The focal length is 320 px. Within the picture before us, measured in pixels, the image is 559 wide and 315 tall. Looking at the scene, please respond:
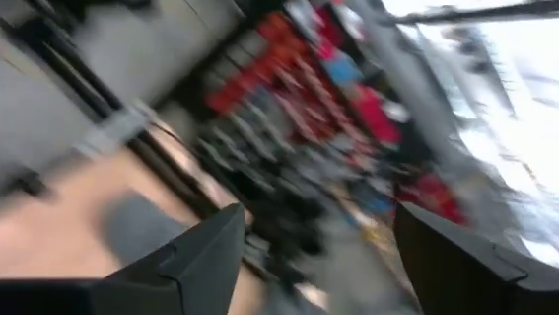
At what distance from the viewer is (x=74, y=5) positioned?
2.037 ft

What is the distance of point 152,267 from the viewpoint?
0.064 metres

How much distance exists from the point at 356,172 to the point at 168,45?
7.183 feet

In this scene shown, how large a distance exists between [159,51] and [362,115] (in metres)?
1.921

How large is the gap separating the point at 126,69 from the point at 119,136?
1981 mm

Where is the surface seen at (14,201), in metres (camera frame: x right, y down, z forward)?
(-0.375, 0.063, 0.453)

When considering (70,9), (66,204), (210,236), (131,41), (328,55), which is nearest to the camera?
(210,236)

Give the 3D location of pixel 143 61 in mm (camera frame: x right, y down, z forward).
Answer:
(-1101, -774, 2598)

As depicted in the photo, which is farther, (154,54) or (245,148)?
(154,54)

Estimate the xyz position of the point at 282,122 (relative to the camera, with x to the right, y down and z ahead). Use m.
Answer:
(0.023, -0.260, 2.421)

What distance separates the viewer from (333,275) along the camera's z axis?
3.330m

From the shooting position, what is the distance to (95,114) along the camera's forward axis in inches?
26.67

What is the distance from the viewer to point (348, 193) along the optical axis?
8.217ft

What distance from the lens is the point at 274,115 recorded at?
240.3 centimetres

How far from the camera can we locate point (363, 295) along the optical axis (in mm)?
3636

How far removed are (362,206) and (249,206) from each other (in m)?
1.910

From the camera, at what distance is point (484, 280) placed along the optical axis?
6.2 cm

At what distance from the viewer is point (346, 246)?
415.2 centimetres

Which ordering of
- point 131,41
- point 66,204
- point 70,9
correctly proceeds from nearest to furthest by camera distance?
point 66,204, point 70,9, point 131,41

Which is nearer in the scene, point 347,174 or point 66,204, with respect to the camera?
point 66,204

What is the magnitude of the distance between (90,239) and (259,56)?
7.620ft

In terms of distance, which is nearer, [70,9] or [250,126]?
[70,9]

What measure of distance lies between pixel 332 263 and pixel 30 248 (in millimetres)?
3369
